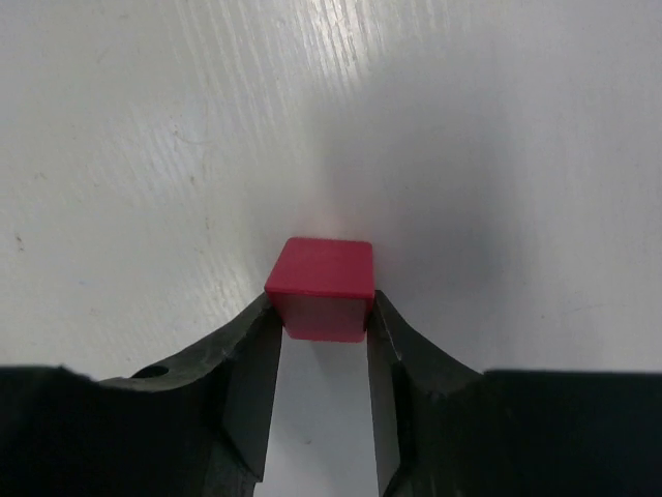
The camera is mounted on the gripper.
- Camera-to-small red roof-shaped block at (320, 270) range? Answer in cm. Reply in plain English.
- The camera is separated from the small red roof-shaped block at (320, 270) by 12.8 centimetres.
- What's the 3D distance the small red roof-shaped block at (320, 270) to point (83, 284)? Answer in cm. Reply in plain English.
- Straight-line distance, the small red roof-shaped block at (320, 270) to point (83, 284): 9.8 centimetres.
- Guess how far point (54, 321) is from the lens. Answer in cm. Reply in plain English.
- Relative to the camera, point (54, 321) sits at a depth of 16.4 centimetres.
- Could you check if point (83, 284) is closer to the camera than 8 centimetres?
- no
- How far away from the viewer does point (345, 431) sit? Answer in cm. Reply in plain English.
- Point (345, 431) appears at a camera distance of 17.3 centimetres.
- Estimate the distance from the camera to point (375, 391). Answer in cm. Reply in plain English.
- Looking through the camera, point (375, 391) is about 9.0 centimetres away.
- Could you figure out which of point (547, 468) and point (38, 320) is farther away? Reply in plain English.
- Of point (547, 468) and point (38, 320), the more distant from the viewpoint is point (38, 320).
